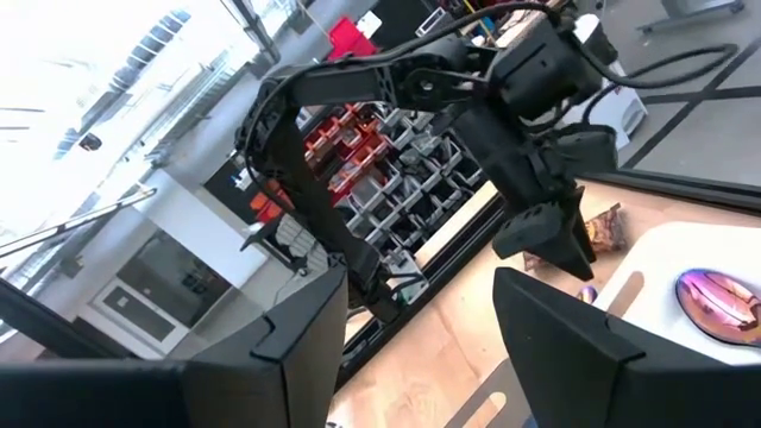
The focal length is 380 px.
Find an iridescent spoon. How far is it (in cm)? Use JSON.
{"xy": [719, 302], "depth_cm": 29.3}
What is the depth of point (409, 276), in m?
0.704
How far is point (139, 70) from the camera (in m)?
3.715
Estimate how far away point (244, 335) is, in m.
0.066
